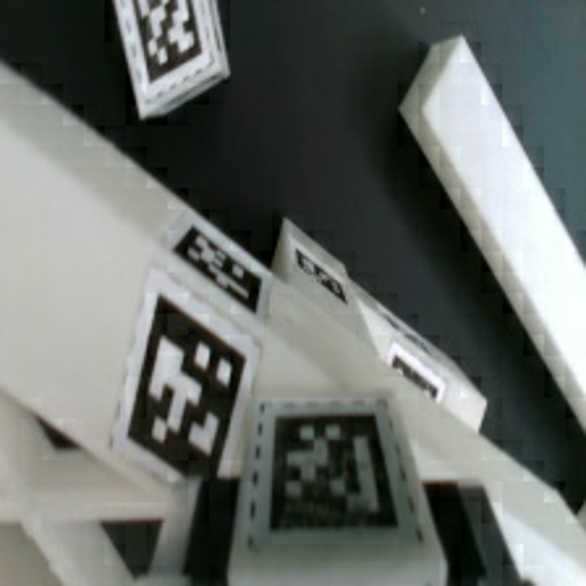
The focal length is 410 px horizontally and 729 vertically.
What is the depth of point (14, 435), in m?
0.096
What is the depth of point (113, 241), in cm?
8.2
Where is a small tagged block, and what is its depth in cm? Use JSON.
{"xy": [176, 51], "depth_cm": 14.5}
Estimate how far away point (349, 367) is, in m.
0.099
